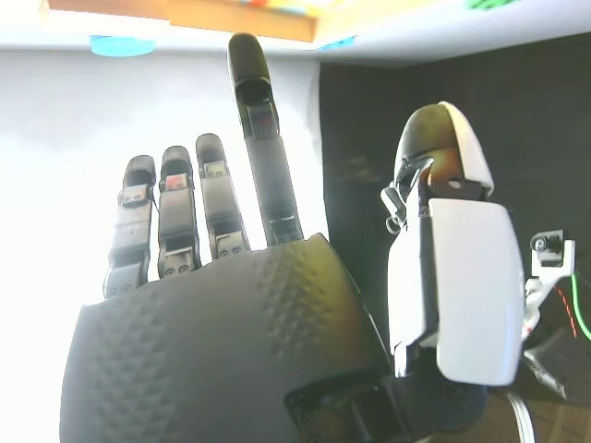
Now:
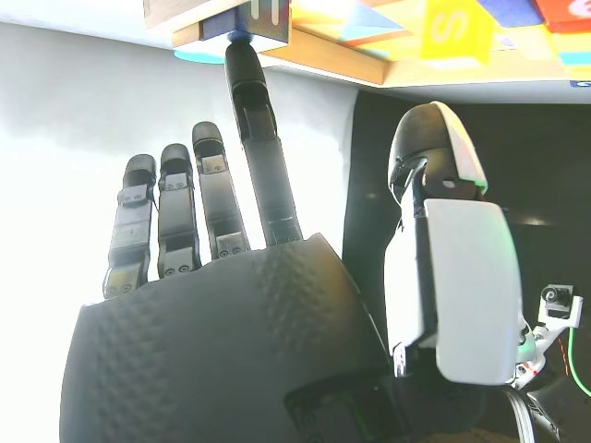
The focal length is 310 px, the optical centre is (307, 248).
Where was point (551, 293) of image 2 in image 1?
[540, 242]
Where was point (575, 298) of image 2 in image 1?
[567, 243]
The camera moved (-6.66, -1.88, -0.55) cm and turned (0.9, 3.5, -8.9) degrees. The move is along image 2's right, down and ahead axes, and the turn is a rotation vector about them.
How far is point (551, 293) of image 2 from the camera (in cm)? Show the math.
In image 1: (540, 242)
Lens distortion: too large to triangulate
Depth ≈ 45.9 cm
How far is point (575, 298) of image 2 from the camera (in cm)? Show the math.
In image 1: (567, 243)
Lens distortion: too large to triangulate
Depth ≈ 44.0 cm
